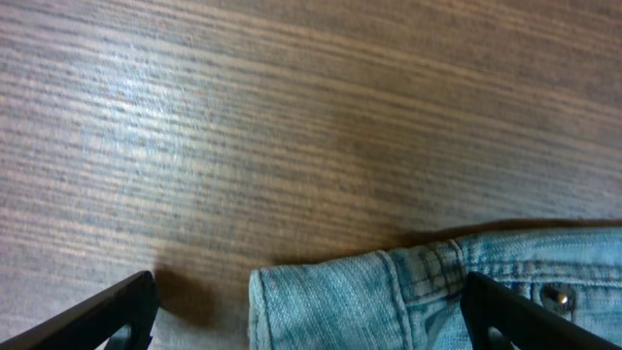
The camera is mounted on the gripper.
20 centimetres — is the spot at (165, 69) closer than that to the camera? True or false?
True.
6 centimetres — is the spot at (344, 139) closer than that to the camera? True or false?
False.
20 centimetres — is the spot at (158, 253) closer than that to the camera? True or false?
True.
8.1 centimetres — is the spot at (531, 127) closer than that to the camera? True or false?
False.
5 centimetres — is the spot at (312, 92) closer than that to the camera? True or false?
False.
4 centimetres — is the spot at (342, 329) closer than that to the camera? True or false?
False.
